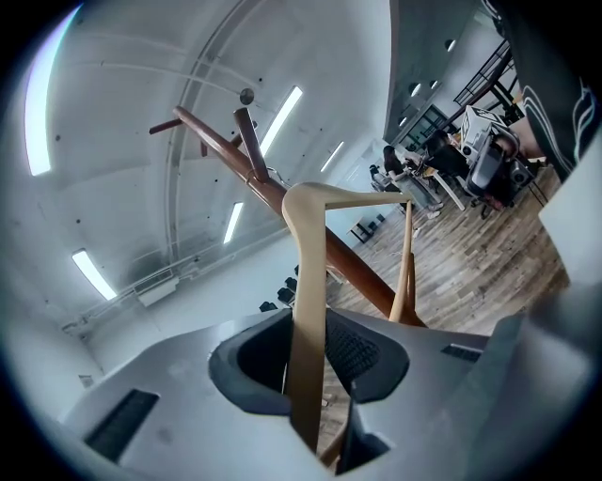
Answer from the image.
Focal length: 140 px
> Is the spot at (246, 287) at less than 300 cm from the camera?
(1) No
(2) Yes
1
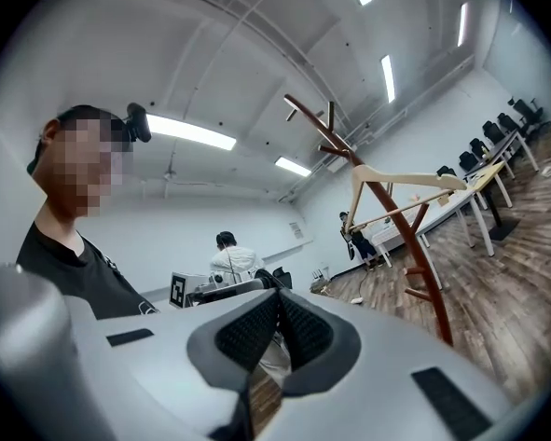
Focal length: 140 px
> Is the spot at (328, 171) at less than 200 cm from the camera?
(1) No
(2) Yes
1
